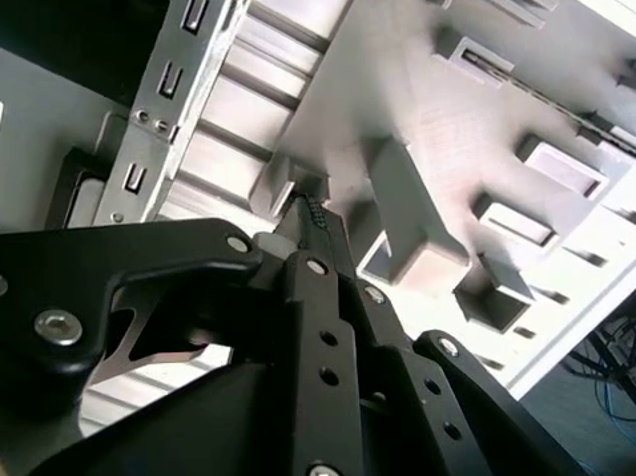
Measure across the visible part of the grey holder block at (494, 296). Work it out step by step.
Actual size ≈ 4.8 cm
Opposite edges: (477, 323), (514, 269)
Apparent size = √((514 - 477)² + (323 - 269)²) = 65 px
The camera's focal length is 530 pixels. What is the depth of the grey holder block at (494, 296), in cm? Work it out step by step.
Depth = focal length × actual size / apparent size = 530 × 4.8 / 65 = 39.1 cm
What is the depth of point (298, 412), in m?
0.075
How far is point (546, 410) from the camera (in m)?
1.597
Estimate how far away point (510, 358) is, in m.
0.450
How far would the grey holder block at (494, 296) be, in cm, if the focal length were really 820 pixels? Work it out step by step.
Depth = focal length × actual size / apparent size = 820 × 4.8 / 65 = 60.6 cm
